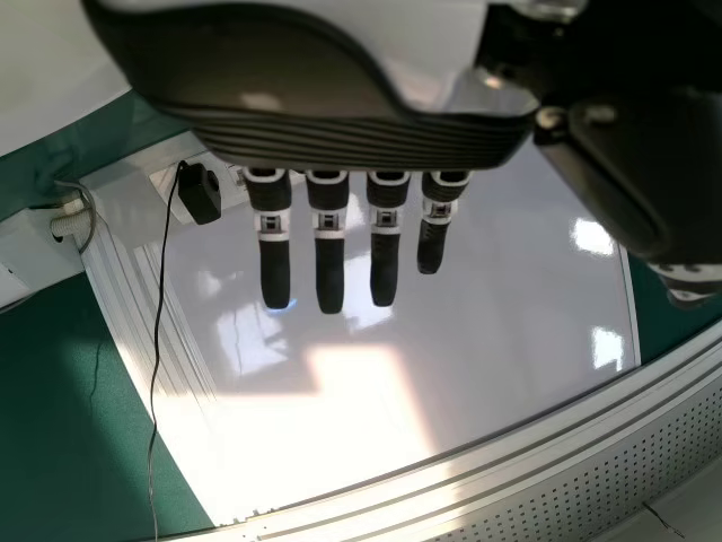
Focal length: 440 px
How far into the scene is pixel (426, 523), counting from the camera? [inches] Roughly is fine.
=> approx. 24 in
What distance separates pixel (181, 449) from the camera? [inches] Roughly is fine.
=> approx. 22 in
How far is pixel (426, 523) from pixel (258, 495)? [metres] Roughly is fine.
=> approx. 0.27 m
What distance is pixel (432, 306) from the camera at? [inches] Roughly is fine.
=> approx. 23 in
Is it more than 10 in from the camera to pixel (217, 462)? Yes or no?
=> yes
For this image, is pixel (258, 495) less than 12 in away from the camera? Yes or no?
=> no
